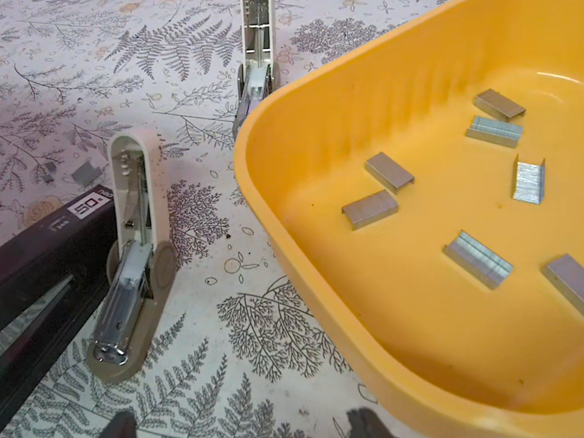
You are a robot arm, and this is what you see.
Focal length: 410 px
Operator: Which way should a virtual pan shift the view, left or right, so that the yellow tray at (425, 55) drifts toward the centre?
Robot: right
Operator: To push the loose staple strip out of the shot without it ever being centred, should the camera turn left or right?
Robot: right
